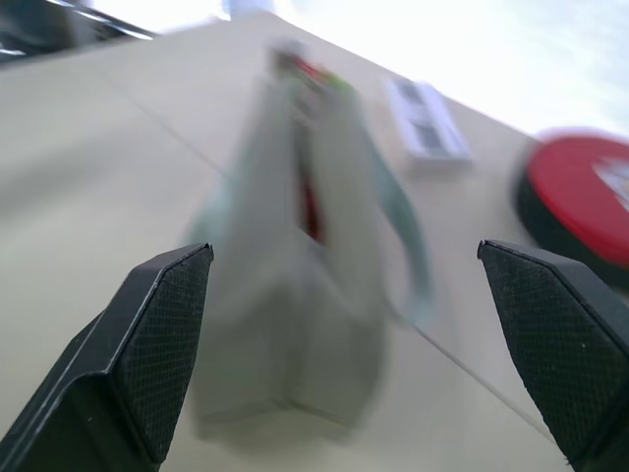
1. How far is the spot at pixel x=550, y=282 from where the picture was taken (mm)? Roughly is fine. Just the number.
73
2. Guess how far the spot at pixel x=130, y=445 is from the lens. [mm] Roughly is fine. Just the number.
64
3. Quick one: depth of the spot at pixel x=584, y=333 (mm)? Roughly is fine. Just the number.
65
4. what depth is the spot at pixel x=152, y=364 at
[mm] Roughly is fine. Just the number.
67
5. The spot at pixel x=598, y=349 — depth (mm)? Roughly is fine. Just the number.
62
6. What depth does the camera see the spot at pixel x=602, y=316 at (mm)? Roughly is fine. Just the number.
63
